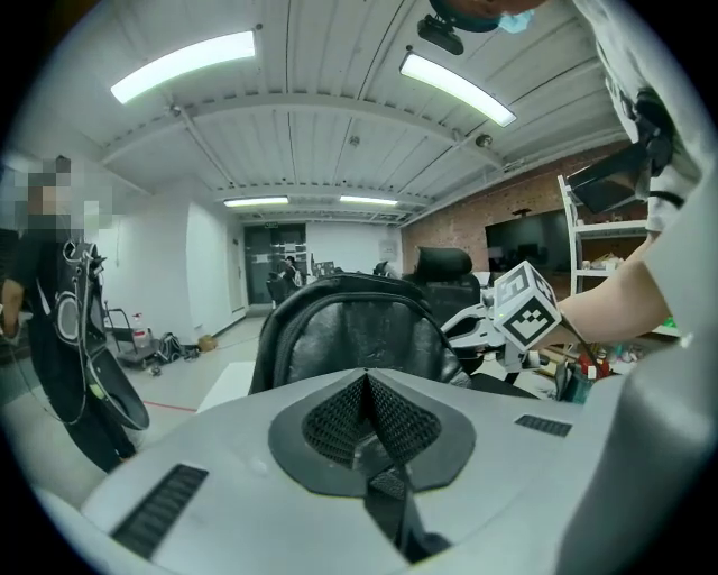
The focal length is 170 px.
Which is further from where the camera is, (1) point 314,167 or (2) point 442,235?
(2) point 442,235

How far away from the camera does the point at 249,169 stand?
84.54 inches

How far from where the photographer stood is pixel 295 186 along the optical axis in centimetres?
293.5

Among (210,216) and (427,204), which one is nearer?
(210,216)

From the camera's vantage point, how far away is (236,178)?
228.8cm

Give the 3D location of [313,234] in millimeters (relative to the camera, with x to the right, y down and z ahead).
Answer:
(-1279, -1383, 4228)

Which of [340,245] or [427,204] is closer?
[427,204]

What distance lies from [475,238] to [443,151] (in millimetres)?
1665

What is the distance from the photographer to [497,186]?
7.151 feet

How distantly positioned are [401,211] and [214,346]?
194.86 inches

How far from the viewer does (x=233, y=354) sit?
6.694ft

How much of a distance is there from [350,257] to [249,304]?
3068mm

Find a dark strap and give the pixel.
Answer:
(387, 510)

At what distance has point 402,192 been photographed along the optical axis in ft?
11.289

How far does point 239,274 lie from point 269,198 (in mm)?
2448

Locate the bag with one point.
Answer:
[348,332]

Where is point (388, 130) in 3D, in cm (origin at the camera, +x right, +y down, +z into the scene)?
(33.6, -202.2, 172.4)

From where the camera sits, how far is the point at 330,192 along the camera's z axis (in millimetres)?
3150

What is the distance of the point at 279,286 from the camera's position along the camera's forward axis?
2.828 m
